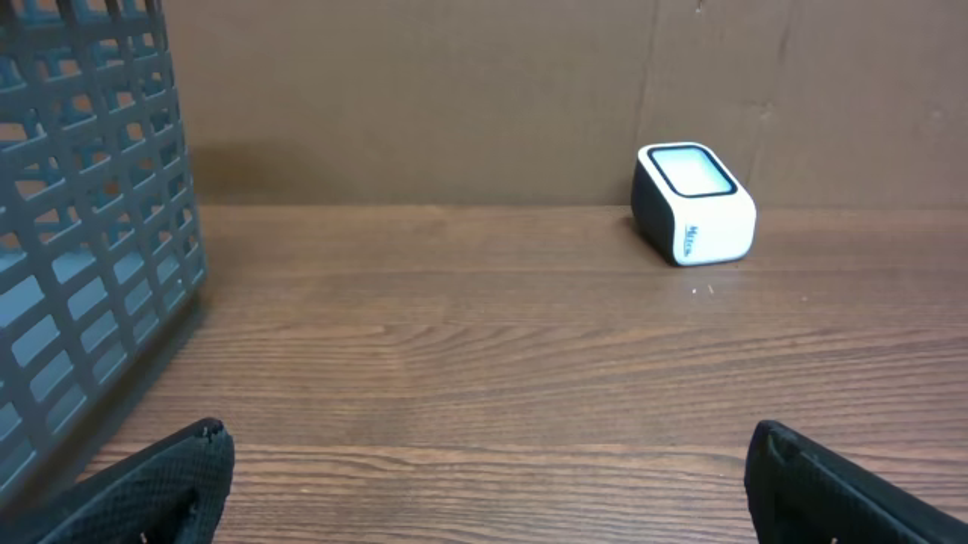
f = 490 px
Operator: What's the white barcode scanner's width? In millimetres, please. Digits only.
Robot: 118
